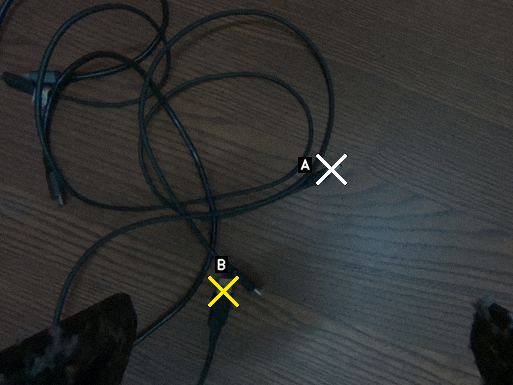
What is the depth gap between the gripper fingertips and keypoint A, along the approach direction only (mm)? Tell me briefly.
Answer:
Estimated 205 mm.
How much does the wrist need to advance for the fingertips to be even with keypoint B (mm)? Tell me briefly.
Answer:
136 mm more.
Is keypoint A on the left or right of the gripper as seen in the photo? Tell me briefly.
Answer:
Right, I think.
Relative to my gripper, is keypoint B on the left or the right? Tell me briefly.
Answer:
Going by the photo, left.
